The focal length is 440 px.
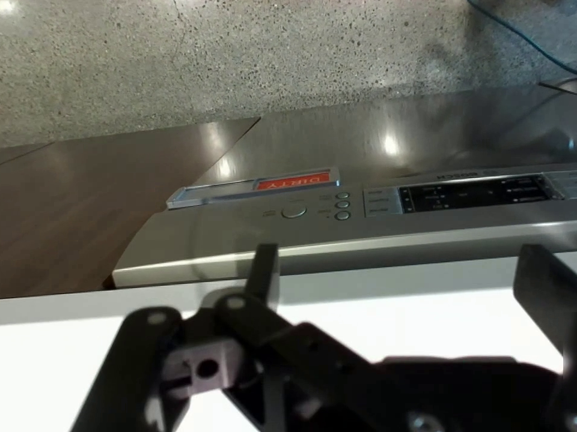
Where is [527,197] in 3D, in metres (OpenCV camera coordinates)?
(0.184, -0.015, 0.331)

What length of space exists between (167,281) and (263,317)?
0.867 ft

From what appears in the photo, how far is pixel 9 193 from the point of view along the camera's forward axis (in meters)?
0.70

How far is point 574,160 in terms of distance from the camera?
0.44 meters

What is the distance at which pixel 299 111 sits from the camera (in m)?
1.04

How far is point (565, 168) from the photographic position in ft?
1.19

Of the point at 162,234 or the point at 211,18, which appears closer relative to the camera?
the point at 162,234

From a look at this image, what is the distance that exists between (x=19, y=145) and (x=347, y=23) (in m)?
0.93

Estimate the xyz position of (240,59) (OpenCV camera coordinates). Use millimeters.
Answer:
(-114, -378, 1069)

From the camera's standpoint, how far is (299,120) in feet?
2.96

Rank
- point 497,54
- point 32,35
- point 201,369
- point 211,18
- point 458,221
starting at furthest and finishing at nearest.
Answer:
point 32,35
point 211,18
point 497,54
point 458,221
point 201,369

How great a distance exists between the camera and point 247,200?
0.41 metres

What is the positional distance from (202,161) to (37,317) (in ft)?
1.30

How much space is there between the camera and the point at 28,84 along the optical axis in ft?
3.84

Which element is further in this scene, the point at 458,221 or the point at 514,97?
the point at 514,97

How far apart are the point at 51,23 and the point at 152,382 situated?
4.120ft

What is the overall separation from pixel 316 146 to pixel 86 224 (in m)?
0.33

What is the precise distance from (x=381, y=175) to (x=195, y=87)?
76.8 centimetres

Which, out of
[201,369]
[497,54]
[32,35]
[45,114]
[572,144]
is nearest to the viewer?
[201,369]

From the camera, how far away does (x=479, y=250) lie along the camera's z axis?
1.023 feet

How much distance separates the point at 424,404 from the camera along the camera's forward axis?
0.233ft

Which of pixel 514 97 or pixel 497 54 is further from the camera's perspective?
pixel 497 54

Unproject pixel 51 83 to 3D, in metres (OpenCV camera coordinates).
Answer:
(-0.603, -0.340, 1.161)
